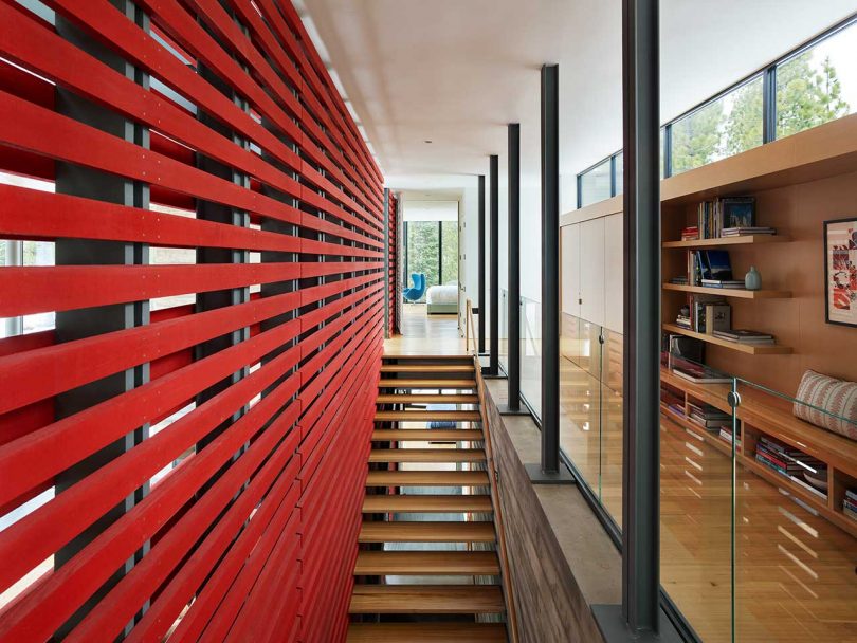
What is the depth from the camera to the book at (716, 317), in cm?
475.0
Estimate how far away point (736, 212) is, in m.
4.355
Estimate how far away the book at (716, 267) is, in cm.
471.1
